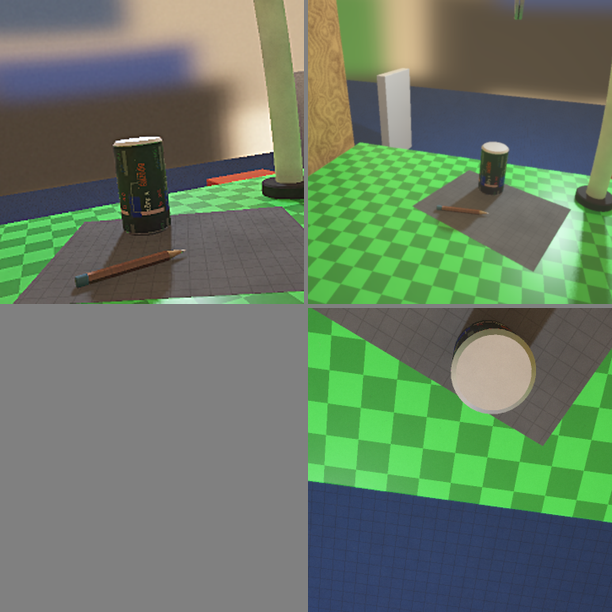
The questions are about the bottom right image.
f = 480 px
At what distance from the camera does point (404, 568) appear? In cm, please. Return JSON.
=> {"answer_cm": 140.2}
how far away is the can seen at (492, 368) from the camera in this shot
In cm, please. Return JSON.
=> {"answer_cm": 36.9}
depth of point (326, 429)
In cm, please. Return JSON.
=> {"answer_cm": 51.3}
